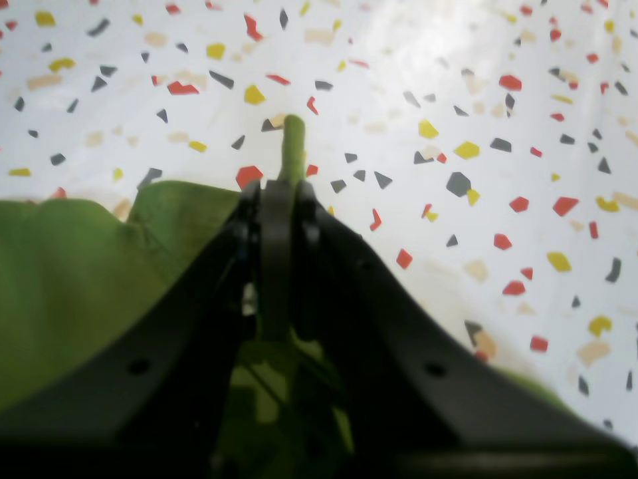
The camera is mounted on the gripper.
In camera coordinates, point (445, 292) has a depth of 0.18 meters.
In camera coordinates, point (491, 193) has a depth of 0.21 meters.
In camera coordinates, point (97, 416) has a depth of 0.04 meters.
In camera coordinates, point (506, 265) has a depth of 0.19 meters.
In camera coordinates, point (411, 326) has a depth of 0.07 meters.
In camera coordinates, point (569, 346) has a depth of 0.19 meters.
